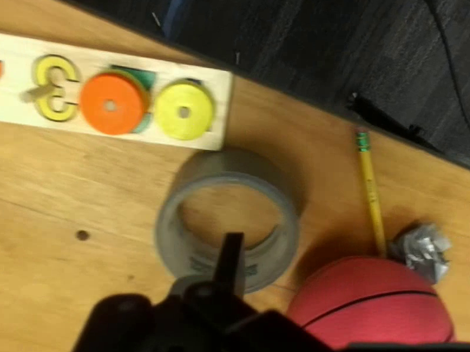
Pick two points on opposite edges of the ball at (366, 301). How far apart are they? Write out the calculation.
Real span ≈ 9.8 cm
Edges: (289, 306), (438, 297)
Span in pixels = √((438 − 289)² + (306 − 297)²) = 149 px
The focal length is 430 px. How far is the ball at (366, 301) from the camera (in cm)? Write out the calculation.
Distance = focal length × real span ÷ span in pixels = 430 × 9.8 ÷ 149 = 28.3 cm
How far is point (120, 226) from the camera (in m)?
0.32
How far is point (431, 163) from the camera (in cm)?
31.9
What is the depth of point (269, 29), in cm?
110.1
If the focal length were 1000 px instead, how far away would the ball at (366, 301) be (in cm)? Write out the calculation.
Distance = focal length × real span ÷ span in pixels = 1000 × 9.8 ÷ 149 = 65.8 cm
